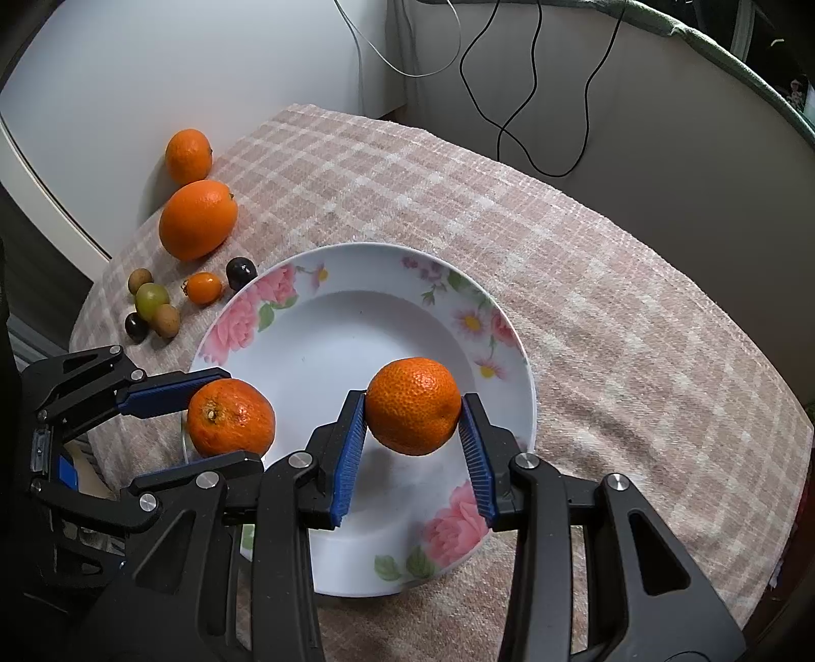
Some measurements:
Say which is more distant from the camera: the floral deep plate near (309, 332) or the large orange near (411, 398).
The floral deep plate.
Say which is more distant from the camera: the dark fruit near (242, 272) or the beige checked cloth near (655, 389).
The dark fruit.
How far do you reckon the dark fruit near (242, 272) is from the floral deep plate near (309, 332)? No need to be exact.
3 in.
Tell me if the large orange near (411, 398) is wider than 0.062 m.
No.
